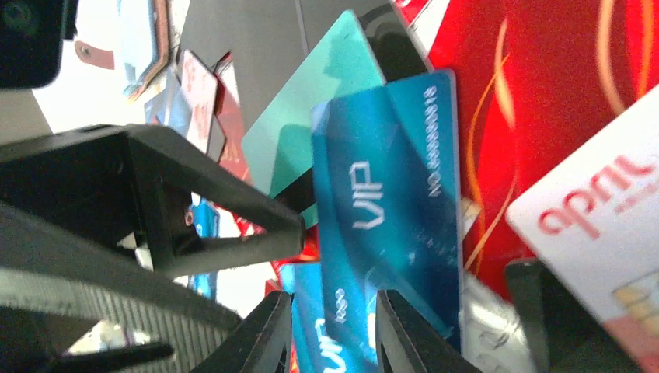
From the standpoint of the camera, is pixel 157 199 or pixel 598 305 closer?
pixel 598 305

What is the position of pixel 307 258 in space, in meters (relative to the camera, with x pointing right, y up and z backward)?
(-0.009, -0.027, -0.131)

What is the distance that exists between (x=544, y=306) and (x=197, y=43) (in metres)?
0.208

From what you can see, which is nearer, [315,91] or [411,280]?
[411,280]

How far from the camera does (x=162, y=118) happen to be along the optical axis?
0.263 meters

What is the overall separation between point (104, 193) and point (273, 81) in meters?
0.078

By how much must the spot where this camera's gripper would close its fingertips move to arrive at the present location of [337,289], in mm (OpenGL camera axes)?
(0, -1, -20)

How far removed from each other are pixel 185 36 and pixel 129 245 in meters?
0.137

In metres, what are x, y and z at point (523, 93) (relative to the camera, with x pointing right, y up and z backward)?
(0.040, 0.020, -0.070)

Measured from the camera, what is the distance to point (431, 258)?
0.089 meters

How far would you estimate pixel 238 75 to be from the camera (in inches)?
6.33

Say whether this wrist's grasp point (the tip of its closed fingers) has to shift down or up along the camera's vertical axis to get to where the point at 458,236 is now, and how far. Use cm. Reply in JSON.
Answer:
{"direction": "up", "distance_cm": 2.2}

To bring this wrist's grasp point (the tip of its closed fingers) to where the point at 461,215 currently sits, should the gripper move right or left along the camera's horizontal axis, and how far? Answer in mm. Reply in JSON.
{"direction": "right", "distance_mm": 31}

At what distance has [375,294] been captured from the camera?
0.104 meters

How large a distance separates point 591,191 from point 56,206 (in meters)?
0.145

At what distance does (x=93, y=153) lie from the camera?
118 mm

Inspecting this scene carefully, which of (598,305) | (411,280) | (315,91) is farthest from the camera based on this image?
(315,91)

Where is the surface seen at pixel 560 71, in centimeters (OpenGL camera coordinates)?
(4.5, 2.3, -6.4)

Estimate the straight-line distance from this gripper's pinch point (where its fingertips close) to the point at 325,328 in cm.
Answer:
3.2

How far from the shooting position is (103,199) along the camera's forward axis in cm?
12.5

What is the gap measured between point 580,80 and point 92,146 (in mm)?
143

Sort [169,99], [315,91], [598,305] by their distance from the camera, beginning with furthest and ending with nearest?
1. [169,99]
2. [315,91]
3. [598,305]

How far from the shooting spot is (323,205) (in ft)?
0.385

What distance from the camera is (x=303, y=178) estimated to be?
0.129 metres

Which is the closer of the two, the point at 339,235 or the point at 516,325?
the point at 516,325

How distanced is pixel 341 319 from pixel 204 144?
0.137 metres

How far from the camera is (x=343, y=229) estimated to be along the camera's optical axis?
111 millimetres
